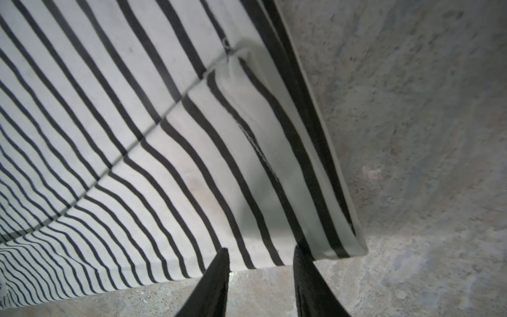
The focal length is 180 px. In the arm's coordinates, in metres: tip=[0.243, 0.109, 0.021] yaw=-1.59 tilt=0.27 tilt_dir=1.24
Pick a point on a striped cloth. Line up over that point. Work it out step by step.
Striped cloth: at (168, 156)
Spot straight below the gripper: (263, 238)
Error right in the image ≈ -0.055 m
Error up in the image ≈ 0.044 m
Image right, in the arm's axes = (cos(yaw), sin(yaw)) = (cos(-1.59), sin(-1.59)) = (-0.019, -1.000)
Image up, in the arm's axes = (-sin(yaw), cos(yaw)) = (1.000, -0.019)
Move = error right × image right + error up × image up = -0.055 × (-0.019, -1.000) + 0.044 × (1.000, -0.019) = (0.045, 0.054) m
Goal = tip + move = (0.243, 0.109) + (0.045, 0.054) = (0.288, 0.163) m
Length of the move = √(0.045² + 0.054²) = 0.070 m
Already lined up (within 0.02 m)? 0.070 ≥ 0.02, so no
